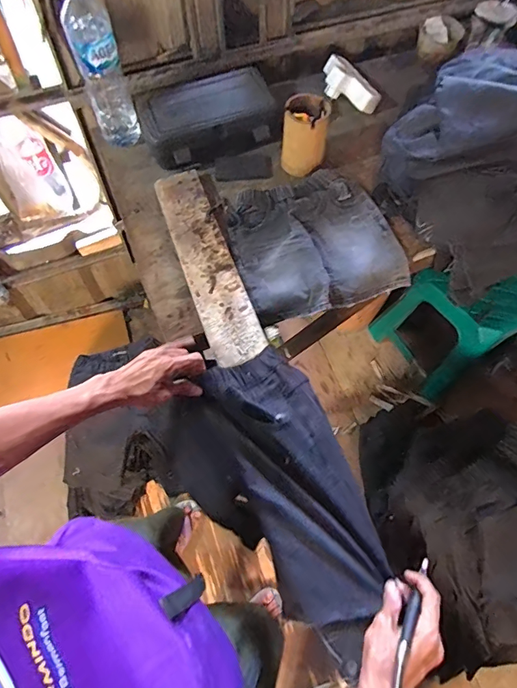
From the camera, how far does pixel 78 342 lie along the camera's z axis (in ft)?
5.76

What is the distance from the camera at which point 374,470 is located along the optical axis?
59.33 inches

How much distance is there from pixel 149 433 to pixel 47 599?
1.03 metres

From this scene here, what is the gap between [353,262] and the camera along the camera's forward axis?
2.764 feet

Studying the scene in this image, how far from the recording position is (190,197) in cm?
92.3

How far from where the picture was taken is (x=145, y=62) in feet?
3.35

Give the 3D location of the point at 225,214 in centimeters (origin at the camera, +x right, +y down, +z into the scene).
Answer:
(-7.0, -27.8, 91.6)

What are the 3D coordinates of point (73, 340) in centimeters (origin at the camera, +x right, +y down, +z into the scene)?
(-76.1, -1.3, 175.6)

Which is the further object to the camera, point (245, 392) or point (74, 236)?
point (74, 236)

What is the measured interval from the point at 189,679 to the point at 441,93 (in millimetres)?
929

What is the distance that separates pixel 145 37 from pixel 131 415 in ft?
3.33

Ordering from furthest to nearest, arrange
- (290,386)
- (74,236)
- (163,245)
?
(74,236) > (163,245) > (290,386)

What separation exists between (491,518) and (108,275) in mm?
1455

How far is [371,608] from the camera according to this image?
0.58 metres

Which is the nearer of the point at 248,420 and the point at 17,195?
the point at 248,420

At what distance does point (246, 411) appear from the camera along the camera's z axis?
26.13 inches

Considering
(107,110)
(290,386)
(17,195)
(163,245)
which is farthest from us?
(17,195)

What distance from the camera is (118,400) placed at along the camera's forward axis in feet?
2.00

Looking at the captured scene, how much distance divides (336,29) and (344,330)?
1.00 meters

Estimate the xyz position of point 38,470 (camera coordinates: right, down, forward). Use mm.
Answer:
(-776, 445, 1508)

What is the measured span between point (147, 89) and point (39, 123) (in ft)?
1.10

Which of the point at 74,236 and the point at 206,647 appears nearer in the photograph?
the point at 206,647

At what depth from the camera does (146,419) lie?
4.338 ft
